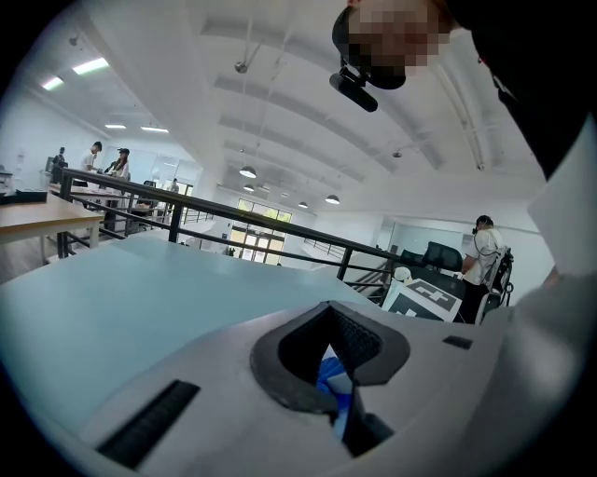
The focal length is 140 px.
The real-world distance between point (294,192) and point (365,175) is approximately 3.56 m.
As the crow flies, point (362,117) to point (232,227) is 7.12 m.
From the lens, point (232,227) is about 7.05 m away.
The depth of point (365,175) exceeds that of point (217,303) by 4.64 m.
